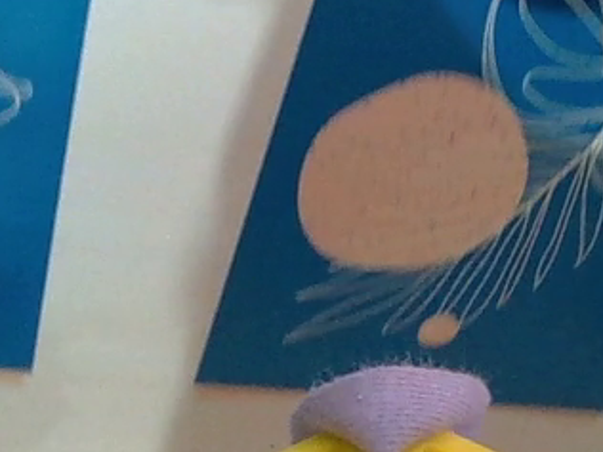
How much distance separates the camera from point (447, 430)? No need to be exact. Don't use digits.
eighty-eight millimetres

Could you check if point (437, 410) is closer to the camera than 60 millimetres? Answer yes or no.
no

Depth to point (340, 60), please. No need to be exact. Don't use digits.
four hundred sixty-nine millimetres

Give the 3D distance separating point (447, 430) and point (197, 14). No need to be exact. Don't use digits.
three hundred eighty-nine millimetres

